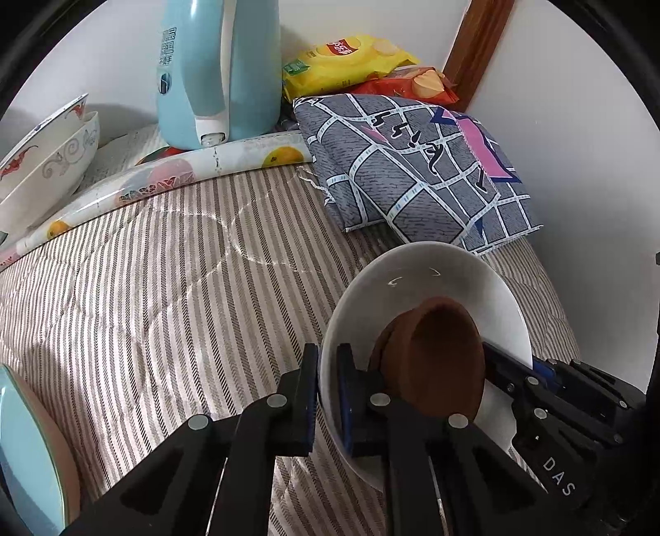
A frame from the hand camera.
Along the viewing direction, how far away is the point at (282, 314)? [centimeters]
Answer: 15.9 cm
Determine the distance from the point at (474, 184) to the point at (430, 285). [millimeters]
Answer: 171 mm
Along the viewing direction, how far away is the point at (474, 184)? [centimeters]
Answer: 21.9 cm
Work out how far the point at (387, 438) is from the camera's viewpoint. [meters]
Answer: 0.061 m
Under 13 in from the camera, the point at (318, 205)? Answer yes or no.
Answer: yes
